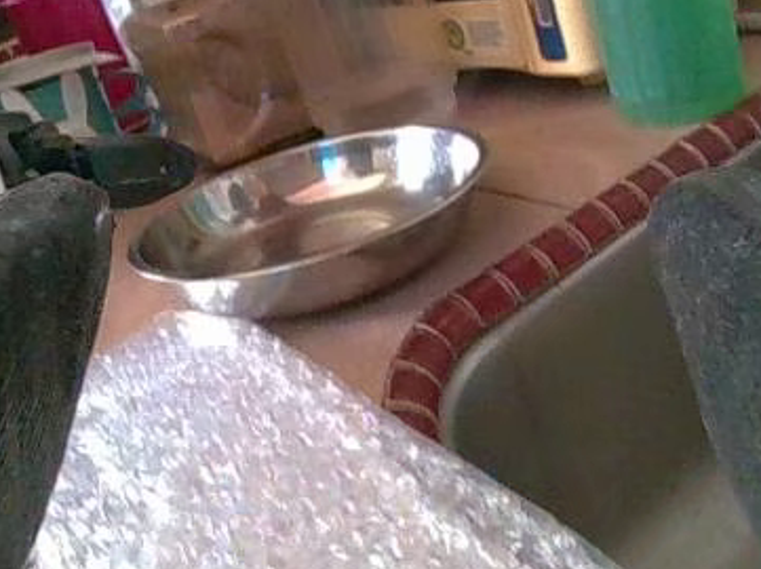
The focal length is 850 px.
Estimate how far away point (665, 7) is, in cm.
36.6
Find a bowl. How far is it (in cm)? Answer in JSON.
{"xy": [308, 228], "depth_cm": 41.8}
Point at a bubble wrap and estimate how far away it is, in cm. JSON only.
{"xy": [251, 523], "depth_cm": 20.5}
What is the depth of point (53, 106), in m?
0.52
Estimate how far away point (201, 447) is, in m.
0.24
